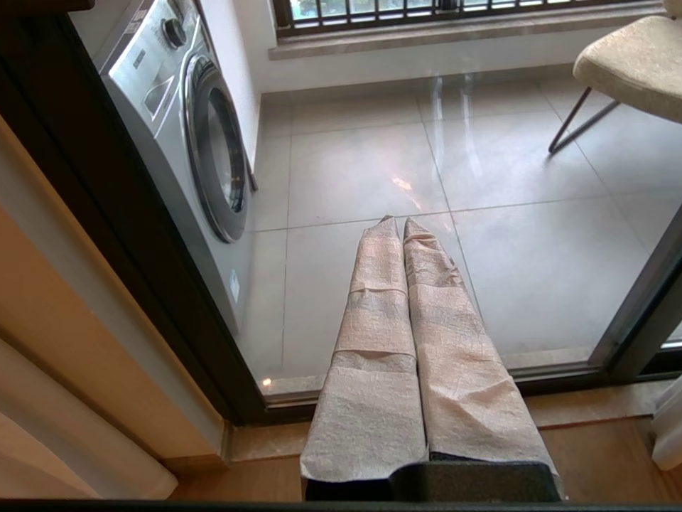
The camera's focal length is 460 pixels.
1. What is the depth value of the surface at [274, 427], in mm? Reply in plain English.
Approximately 1183 millimeters.
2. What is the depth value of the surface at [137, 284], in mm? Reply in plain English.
Approximately 748 millimeters.
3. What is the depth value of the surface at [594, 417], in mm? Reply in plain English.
Approximately 1140 millimeters.
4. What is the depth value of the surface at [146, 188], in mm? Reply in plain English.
Approximately 624 millimeters.
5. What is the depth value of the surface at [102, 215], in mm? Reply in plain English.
Approximately 646 millimeters.
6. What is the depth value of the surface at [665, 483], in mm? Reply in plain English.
Approximately 1024 millimeters.
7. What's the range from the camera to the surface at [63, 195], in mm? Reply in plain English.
Close to 614 millimeters.
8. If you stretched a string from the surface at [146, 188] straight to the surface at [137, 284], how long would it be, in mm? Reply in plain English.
It's about 194 millimeters.
